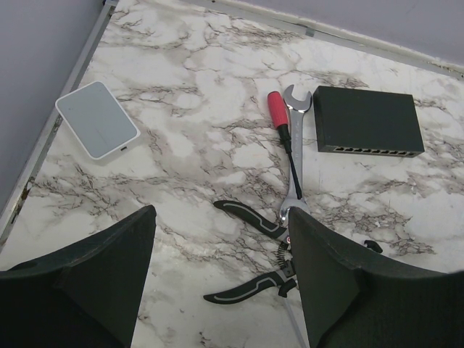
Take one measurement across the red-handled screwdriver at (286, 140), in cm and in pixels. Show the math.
Actual size ≈ 15.9 cm
Edge pixels: (272, 91), (302, 194)
Size in pixels = √((302 - 272)² + (194 - 91)²) = 107 px
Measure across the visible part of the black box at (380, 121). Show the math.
Actual size ≈ 16.1 cm
Edge pixels: (315, 118), (418, 124)
Size in pixels = √((418 - 315)² + (124 - 118)²) = 103 px
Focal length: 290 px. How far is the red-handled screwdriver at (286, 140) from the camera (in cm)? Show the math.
Depth = focal length × actual size / size in pixels = 290 × 15.9 / 107 = 43.1 cm
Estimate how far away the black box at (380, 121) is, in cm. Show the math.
Depth = focal length × actual size / size in pixels = 290 × 16.1 / 103 = 45.3 cm
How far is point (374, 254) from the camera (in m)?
0.085
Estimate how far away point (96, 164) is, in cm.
36.8
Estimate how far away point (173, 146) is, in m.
0.391
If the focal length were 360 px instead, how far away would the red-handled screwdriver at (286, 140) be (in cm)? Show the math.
Depth = focal length × actual size / size in pixels = 360 × 15.9 / 107 = 53.5 cm
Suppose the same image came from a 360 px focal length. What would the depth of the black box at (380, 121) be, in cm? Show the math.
Depth = focal length × actual size / size in pixels = 360 × 16.1 / 103 = 56.3 cm
